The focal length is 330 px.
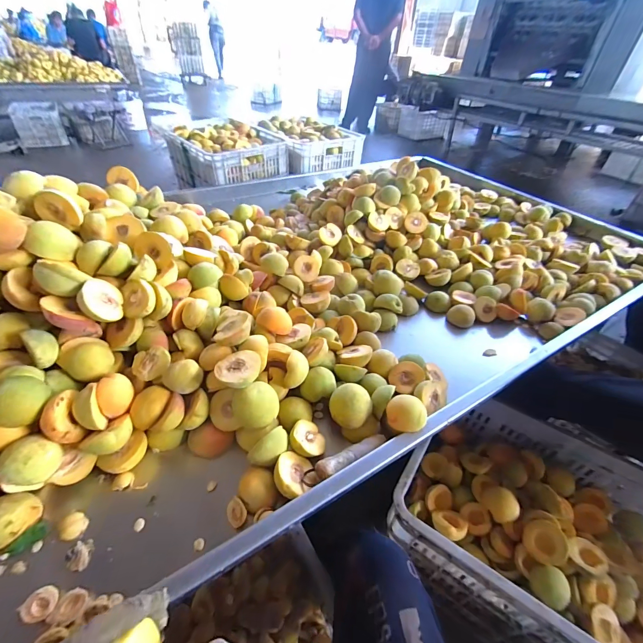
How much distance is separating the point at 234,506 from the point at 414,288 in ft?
1.906

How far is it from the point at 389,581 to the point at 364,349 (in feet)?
1.144

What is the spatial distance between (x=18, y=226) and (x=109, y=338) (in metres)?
0.190

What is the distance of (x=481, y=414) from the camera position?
82.5cm

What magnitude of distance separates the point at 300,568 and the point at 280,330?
0.429 meters

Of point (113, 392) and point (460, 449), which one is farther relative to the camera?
point (460, 449)

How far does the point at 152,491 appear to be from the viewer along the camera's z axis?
0.448 m

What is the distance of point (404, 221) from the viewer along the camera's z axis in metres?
0.916

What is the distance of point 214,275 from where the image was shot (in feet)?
1.979

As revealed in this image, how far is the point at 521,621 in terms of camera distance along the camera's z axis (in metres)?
0.531

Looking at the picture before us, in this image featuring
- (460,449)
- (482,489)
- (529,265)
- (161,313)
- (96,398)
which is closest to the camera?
(96,398)

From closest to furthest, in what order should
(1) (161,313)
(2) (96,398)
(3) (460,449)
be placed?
(2) (96,398) < (1) (161,313) < (3) (460,449)

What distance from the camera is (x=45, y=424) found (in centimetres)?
41.2

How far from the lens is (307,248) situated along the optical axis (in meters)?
0.862

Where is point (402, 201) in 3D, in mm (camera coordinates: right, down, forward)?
(230, -342, 932)

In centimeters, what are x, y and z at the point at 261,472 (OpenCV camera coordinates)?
(-8.1, 20.2, 43.9)

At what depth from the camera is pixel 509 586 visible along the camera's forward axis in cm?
47.8

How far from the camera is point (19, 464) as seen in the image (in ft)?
1.290

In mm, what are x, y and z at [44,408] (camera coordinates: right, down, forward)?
(-357, 112, 421)

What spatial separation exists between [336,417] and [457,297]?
44.3cm

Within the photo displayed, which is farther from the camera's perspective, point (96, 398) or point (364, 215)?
point (364, 215)

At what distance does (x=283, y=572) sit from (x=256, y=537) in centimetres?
29.8

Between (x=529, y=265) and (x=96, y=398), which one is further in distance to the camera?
(x=529, y=265)
